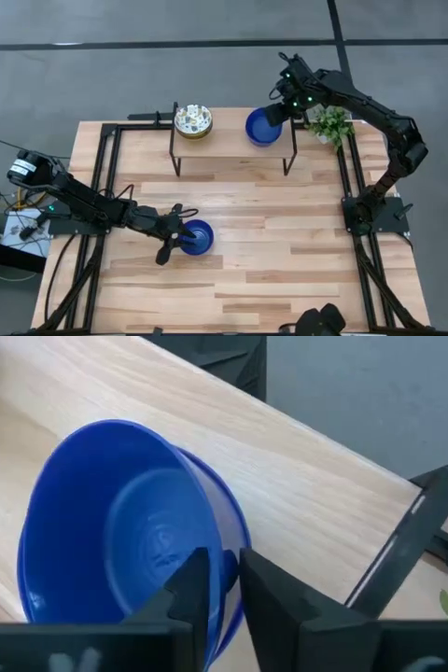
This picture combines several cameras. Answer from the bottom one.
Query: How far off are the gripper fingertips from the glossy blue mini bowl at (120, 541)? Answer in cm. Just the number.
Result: 6.6
